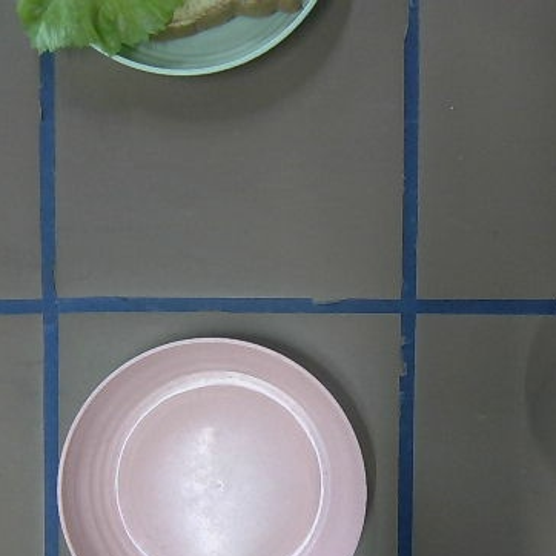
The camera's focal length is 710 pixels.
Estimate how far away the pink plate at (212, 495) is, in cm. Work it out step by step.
True size ~ 20.3 cm
Edge pixels: (59, 490), (364, 490)
Size in pixels = 364 - 59 = 305 px
Distance = focal length * true size / size in pixels = 710 * 20.3 / 305 = 47.3 cm
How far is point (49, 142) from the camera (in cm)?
48.1
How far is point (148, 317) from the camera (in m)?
0.487
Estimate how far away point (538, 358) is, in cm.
48.4
